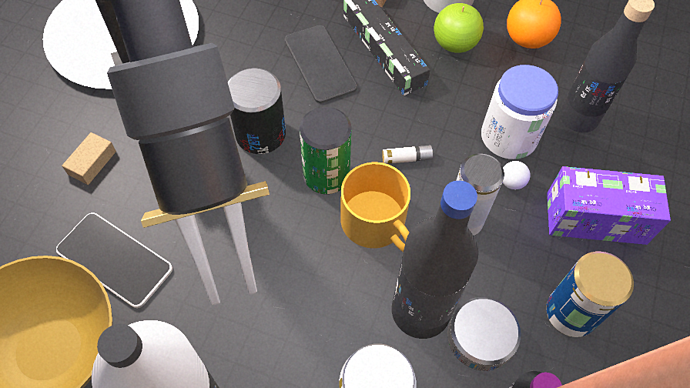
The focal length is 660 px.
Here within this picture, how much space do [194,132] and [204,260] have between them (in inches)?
3.97

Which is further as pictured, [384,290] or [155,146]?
[384,290]

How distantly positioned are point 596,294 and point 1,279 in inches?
27.47

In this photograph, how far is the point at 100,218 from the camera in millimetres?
891

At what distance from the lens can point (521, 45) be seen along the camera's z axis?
1042 millimetres

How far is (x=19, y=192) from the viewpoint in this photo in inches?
36.17

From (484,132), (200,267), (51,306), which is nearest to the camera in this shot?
(200,267)

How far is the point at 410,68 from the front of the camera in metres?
0.988

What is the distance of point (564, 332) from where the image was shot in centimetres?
82.0

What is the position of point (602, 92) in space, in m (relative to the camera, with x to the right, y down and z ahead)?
(0.352, -0.138, 0.898)

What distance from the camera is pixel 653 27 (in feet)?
3.565

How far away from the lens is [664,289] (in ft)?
2.824

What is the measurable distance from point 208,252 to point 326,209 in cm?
17.0

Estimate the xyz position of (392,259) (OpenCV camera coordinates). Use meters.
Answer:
(0.063, 0.088, 0.876)

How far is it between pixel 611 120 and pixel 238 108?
55.8 centimetres

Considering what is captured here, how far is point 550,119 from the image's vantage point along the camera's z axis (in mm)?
992

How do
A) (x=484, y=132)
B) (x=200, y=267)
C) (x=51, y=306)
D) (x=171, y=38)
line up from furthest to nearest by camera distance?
(x=484, y=132) > (x=51, y=306) > (x=200, y=267) > (x=171, y=38)

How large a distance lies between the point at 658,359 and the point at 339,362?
598mm

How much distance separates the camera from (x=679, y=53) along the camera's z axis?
105.9 centimetres

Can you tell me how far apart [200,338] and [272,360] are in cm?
9.5

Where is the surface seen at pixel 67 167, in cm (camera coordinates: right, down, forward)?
(-38.4, -3.7, 90.9)

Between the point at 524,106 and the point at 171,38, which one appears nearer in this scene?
the point at 171,38
